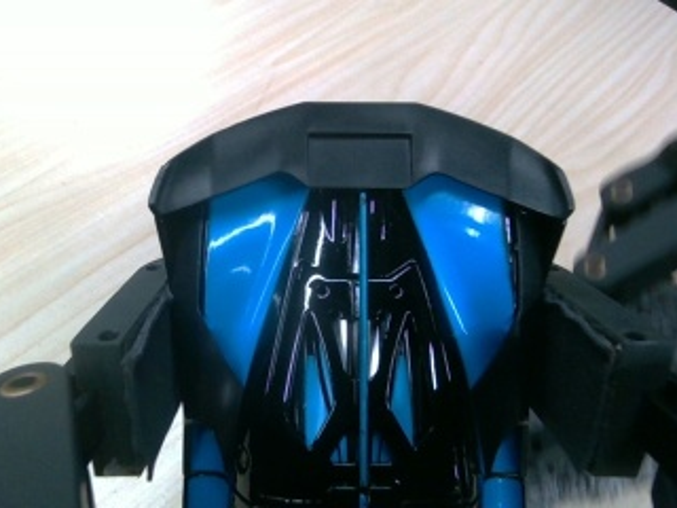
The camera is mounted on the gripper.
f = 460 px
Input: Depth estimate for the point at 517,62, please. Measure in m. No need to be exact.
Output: 0.31 m
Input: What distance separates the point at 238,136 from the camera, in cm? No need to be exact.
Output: 7 cm
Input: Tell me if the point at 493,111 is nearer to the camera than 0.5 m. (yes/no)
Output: yes
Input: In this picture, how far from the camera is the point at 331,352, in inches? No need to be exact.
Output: 3 in
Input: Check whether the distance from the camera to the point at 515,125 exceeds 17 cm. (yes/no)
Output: yes
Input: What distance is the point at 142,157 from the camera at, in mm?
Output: 226 mm
